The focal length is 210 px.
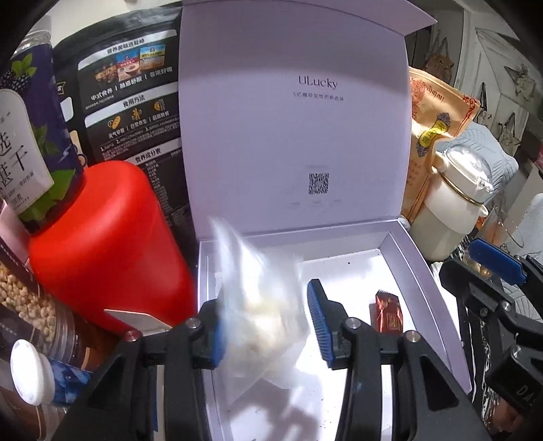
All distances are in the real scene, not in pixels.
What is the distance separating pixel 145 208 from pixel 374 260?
9.75 inches

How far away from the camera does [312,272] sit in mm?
225

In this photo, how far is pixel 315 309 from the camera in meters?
0.095

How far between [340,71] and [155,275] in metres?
0.205

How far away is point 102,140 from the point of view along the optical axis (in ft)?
0.355

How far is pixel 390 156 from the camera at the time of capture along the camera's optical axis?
0.571 feet

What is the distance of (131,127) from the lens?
119mm

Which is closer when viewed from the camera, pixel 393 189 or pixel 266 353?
pixel 266 353

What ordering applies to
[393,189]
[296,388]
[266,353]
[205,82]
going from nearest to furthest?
[266,353] < [205,82] < [296,388] < [393,189]

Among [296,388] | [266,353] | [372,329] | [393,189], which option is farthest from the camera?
[393,189]

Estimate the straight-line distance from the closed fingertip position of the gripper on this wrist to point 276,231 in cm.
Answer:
6.9

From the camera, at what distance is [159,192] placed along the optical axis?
165 millimetres

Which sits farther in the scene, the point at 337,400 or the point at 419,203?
the point at 419,203

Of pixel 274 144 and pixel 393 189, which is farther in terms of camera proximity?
pixel 393 189

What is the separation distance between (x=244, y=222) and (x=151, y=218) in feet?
0.295

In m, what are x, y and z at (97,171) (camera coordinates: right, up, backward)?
(-0.110, 0.037, -0.094)

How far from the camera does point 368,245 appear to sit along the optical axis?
0.236 meters

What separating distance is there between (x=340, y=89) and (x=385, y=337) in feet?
0.583

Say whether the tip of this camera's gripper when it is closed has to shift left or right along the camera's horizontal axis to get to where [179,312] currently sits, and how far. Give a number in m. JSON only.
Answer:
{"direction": "left", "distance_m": 0.064}

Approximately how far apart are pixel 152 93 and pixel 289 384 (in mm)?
266

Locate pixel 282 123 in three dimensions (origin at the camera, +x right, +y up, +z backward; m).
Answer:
(0.010, 0.082, -0.148)

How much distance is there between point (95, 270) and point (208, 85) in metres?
0.142

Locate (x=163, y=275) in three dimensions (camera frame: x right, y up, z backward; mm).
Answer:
(-66, -28, -114)

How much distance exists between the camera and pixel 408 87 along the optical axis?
0.463 feet

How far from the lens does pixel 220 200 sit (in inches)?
6.60

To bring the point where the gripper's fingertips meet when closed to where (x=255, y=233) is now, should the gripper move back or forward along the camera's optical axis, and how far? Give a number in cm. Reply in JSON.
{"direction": "forward", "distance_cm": 5.8}

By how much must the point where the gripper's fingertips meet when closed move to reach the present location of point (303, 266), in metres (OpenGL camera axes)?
(0.038, -0.006, -0.098)
